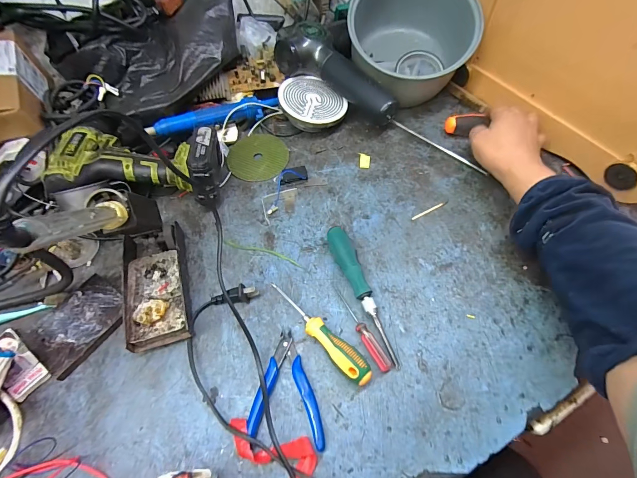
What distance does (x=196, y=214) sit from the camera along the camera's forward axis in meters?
0.488

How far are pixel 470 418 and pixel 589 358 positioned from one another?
123mm

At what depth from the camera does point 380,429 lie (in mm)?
323

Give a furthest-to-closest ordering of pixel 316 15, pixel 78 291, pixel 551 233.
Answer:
pixel 316 15, pixel 78 291, pixel 551 233

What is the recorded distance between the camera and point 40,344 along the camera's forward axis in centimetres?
37.5

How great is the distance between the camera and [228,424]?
0.325m

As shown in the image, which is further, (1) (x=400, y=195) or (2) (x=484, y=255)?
(1) (x=400, y=195)

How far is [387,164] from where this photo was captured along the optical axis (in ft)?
1.714

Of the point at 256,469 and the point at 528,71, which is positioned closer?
the point at 256,469

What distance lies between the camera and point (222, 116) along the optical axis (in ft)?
1.751

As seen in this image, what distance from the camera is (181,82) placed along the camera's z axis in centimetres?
51.6

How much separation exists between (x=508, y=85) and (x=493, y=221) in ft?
0.839

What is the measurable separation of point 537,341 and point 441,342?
107 mm

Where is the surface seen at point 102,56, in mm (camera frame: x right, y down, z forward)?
(-340, -287, 498)

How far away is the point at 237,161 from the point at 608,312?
1.668ft

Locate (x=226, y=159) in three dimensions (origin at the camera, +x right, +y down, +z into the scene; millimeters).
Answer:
(-158, -137, 544)

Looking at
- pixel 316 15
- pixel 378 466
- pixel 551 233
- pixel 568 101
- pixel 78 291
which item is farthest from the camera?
pixel 316 15

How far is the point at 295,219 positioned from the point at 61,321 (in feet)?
1.053

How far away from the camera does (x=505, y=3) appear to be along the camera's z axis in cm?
48.4

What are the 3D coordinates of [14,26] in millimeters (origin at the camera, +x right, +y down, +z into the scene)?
(-475, -333, 496)

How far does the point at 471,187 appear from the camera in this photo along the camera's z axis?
1.604ft

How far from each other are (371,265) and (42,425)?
1.341ft

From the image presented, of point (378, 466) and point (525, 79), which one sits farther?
point (525, 79)
